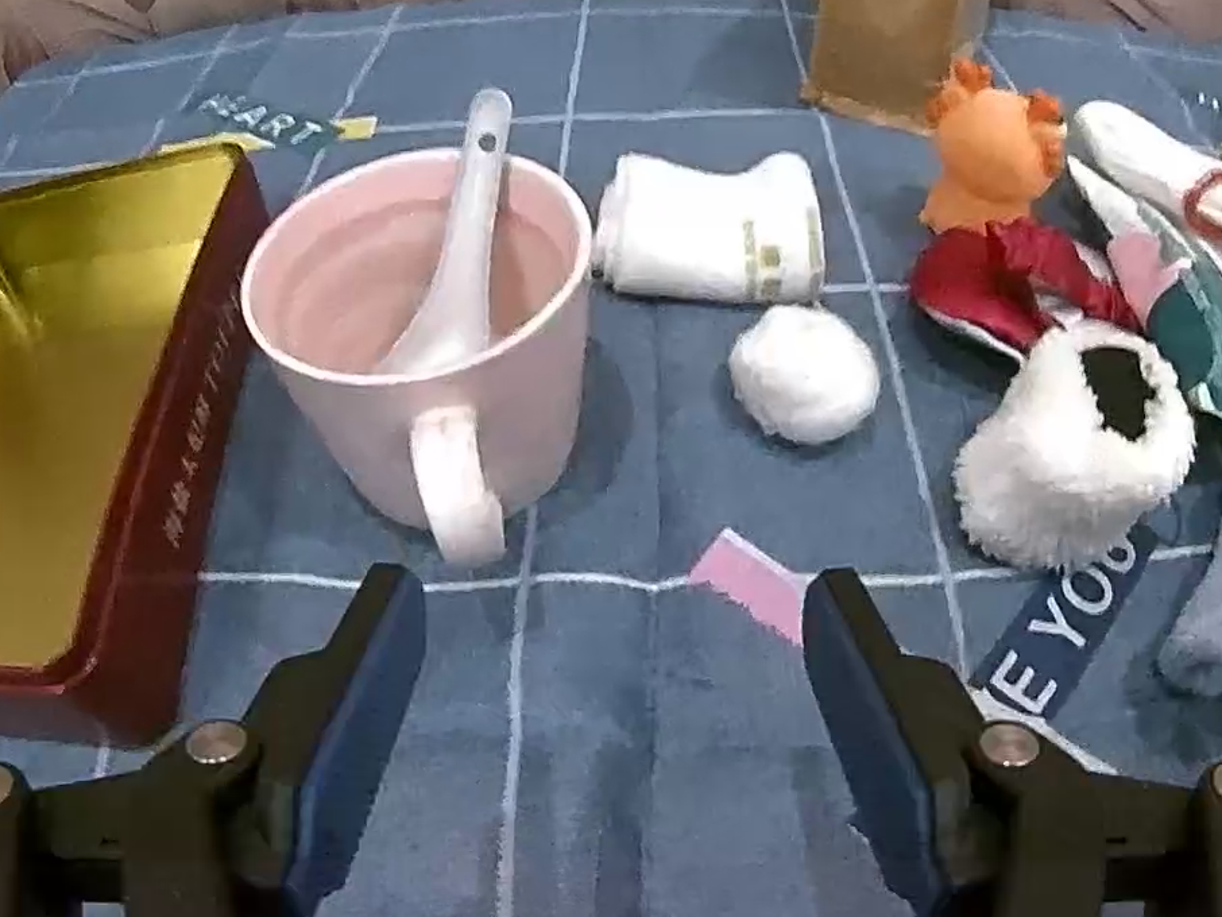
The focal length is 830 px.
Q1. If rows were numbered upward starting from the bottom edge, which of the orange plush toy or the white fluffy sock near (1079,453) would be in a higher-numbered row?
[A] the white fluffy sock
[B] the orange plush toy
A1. [B]

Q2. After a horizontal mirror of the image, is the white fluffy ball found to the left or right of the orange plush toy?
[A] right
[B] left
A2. [A]

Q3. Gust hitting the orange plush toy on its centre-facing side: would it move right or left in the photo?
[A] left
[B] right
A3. [B]

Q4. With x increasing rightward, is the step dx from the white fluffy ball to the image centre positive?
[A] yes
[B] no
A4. [B]

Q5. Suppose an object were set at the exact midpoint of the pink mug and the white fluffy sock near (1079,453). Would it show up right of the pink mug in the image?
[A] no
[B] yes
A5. [B]

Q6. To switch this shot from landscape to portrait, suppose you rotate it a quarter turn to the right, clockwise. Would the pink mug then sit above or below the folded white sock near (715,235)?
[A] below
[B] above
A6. [B]

